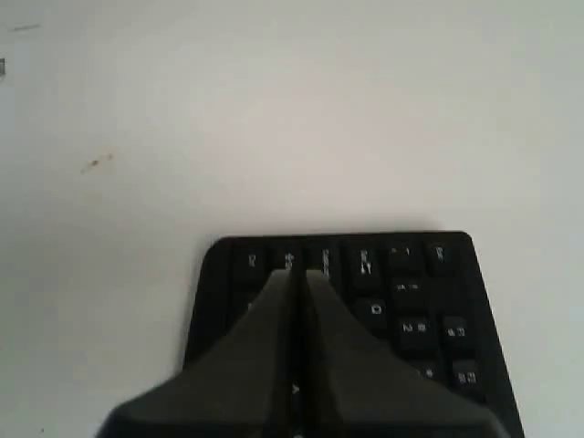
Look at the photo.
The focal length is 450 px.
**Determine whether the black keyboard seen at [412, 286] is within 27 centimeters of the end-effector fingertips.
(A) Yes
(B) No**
A

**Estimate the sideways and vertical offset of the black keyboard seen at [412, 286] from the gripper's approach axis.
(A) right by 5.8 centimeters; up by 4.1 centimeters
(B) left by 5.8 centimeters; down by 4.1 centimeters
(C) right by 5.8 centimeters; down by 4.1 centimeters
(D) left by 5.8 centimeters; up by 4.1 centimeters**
C

